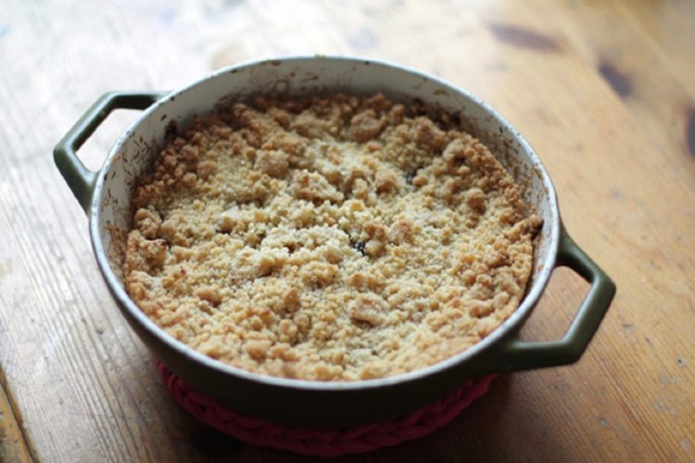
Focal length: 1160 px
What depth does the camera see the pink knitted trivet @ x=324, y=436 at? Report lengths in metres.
0.577 metres or so.

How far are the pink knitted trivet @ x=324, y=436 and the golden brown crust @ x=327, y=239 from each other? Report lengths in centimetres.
It comes to 11.8 centimetres.

